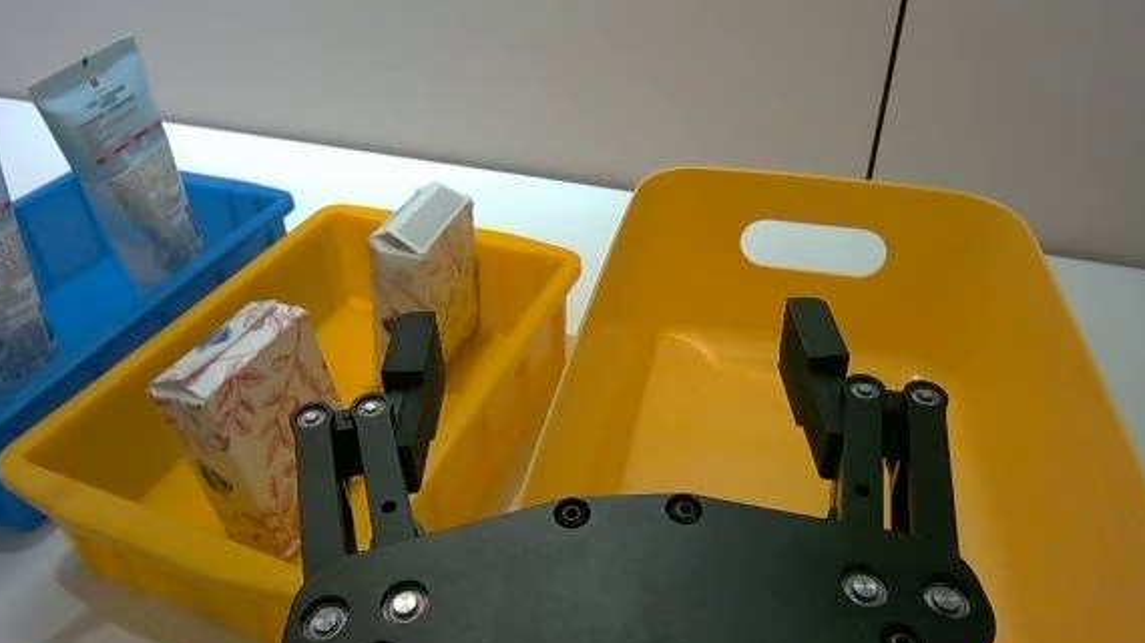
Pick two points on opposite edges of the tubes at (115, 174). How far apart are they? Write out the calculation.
True span ≈ 5.4 cm
Endpoints: (84, 190), (170, 146)
Span in pixels = √((170 − 84)² + (190 − 146)²) = 97 px
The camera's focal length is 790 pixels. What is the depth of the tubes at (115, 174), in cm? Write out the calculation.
Depth = focal length × true span / span in pixels = 790 × 5.4 / 97 = 44.0 cm
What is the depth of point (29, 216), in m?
0.533
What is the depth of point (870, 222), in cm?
44.1
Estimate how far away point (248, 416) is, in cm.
33.2
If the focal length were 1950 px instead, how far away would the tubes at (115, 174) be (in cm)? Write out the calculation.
Depth = focal length × true span / span in pixels = 1950 × 5.4 / 97 = 108.6 cm
